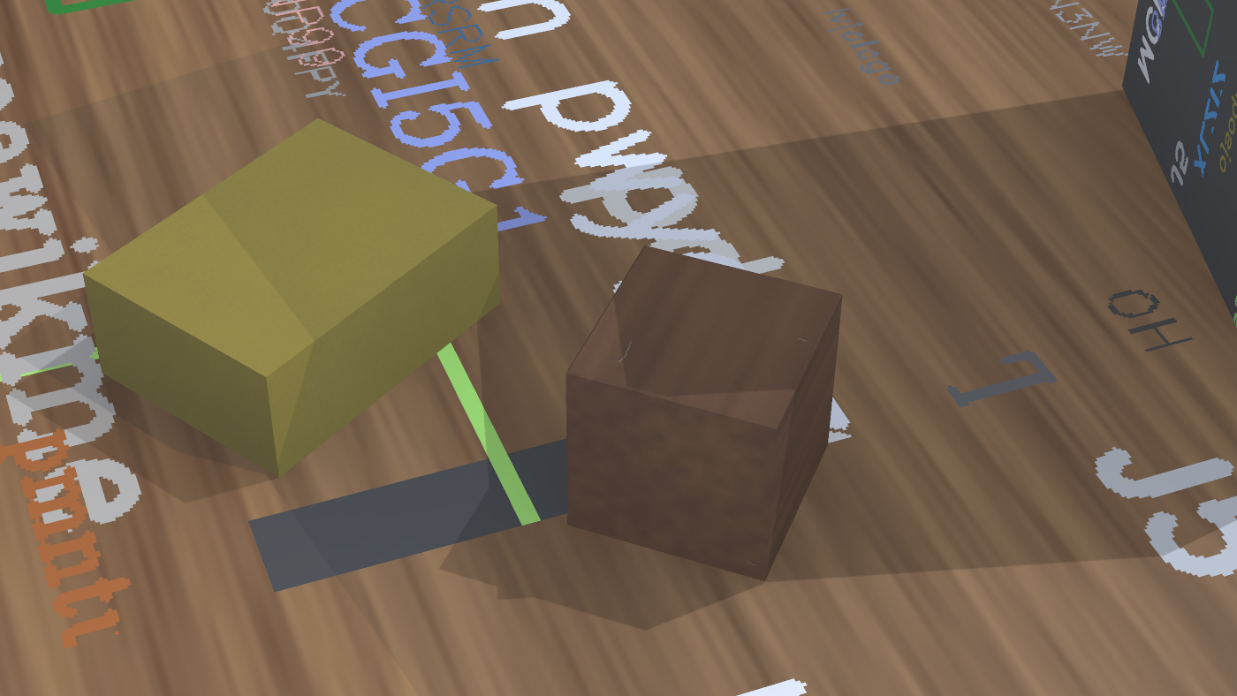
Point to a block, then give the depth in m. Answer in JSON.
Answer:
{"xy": [295, 293], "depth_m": 0.332}

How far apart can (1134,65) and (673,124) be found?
0.279 feet

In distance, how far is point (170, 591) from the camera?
12.36 inches

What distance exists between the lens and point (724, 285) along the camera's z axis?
1.045 feet

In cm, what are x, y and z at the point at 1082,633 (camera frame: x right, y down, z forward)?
(6.5, 4.0, 30.9)

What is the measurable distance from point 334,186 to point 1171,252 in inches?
5.57

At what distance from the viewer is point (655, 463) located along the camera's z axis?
1.014 feet

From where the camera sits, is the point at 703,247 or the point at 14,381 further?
the point at 703,247

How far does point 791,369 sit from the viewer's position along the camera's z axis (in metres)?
0.305

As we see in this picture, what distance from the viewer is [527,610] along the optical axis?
1.023 ft

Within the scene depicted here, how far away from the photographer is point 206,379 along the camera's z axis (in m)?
0.329

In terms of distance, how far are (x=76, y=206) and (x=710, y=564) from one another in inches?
5.38

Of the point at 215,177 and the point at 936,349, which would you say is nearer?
the point at 936,349

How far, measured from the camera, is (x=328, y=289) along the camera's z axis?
0.333m

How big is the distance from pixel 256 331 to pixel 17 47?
0.407 feet

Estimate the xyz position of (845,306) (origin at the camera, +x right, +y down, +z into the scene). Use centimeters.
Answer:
(3.7, -0.7, 36.3)

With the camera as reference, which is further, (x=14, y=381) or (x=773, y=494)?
(x=14, y=381)

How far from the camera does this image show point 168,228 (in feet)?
1.129
